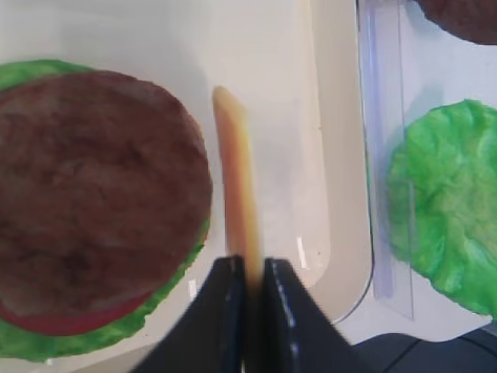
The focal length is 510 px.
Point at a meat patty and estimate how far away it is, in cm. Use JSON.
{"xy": [78, 188], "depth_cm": 17.9}
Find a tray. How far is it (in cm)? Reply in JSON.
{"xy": [249, 13], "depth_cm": 23.5}
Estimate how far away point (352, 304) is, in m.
0.273
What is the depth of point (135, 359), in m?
0.244
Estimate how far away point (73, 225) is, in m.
0.180
